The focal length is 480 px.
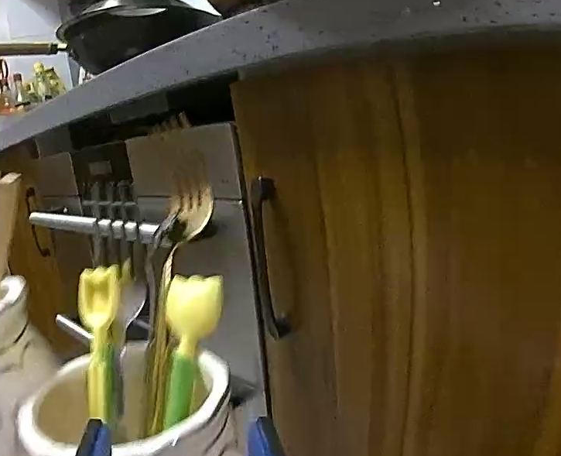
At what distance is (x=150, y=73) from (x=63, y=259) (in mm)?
542

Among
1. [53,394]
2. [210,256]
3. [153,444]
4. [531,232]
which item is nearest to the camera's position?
[153,444]

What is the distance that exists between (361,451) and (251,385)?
0.159 metres

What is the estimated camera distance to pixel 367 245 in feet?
1.209

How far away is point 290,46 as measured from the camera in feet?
1.097

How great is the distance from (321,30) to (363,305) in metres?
0.215

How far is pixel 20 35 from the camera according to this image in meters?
1.475

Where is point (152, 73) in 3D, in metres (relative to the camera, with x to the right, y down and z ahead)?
(-0.120, -0.160, 0.453)

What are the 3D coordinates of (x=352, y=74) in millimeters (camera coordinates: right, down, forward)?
(56, -113, 338)

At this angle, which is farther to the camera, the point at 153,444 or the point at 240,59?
the point at 240,59

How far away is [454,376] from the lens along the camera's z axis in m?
0.334

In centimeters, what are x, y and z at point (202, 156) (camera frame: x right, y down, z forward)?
(-7.7, -7.4, 48.1)

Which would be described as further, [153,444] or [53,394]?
[53,394]

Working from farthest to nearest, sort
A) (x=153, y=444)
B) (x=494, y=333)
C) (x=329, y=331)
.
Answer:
(x=329, y=331) > (x=494, y=333) > (x=153, y=444)

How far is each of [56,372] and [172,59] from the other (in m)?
0.332

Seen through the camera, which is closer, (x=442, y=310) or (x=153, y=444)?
(x=153, y=444)

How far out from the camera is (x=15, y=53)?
2.846 feet

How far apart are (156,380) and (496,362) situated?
0.794 ft

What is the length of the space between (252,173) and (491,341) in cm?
25.1

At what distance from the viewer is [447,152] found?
303mm

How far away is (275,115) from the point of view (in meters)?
0.400

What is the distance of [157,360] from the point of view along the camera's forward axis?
0.617ft

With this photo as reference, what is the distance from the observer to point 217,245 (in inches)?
19.80
